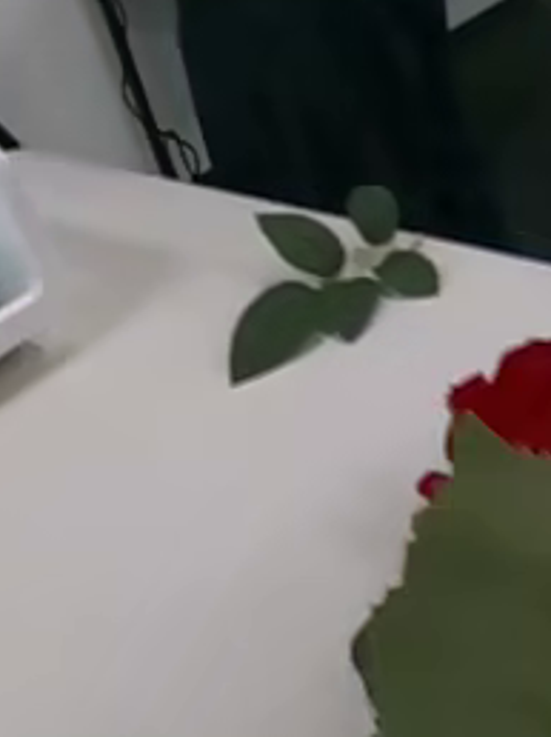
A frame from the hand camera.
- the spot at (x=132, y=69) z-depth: 242.7 cm
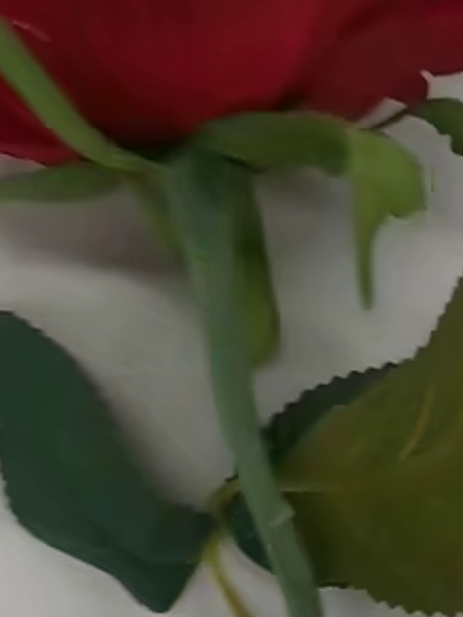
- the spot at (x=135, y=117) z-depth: 8.2 cm
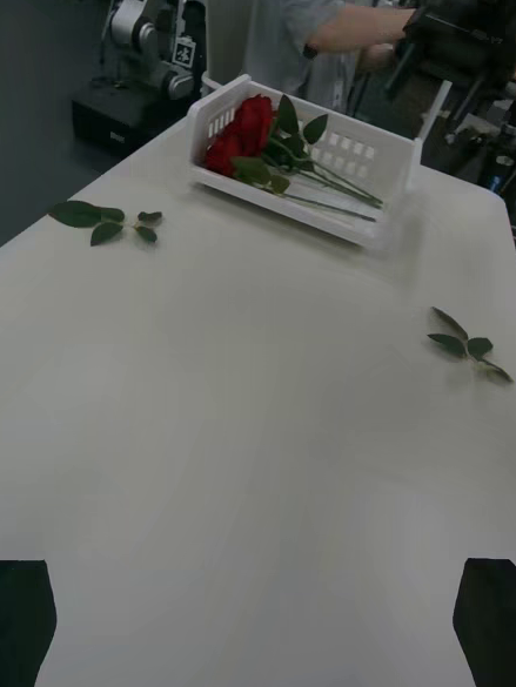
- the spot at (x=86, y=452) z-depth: 41.1 cm
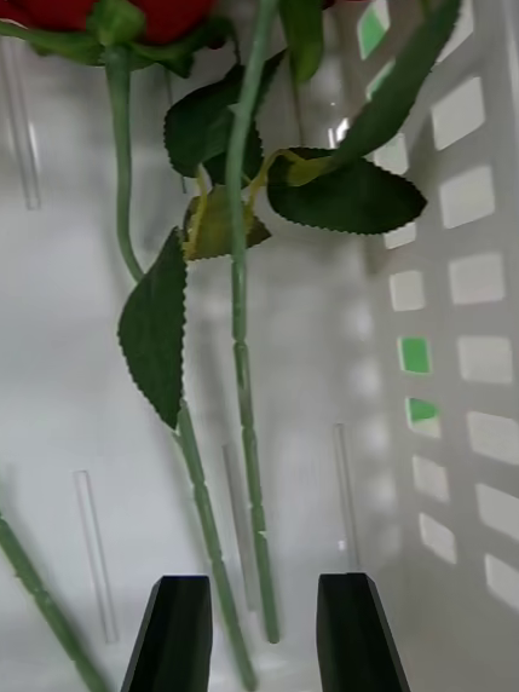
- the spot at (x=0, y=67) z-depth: 17.6 cm
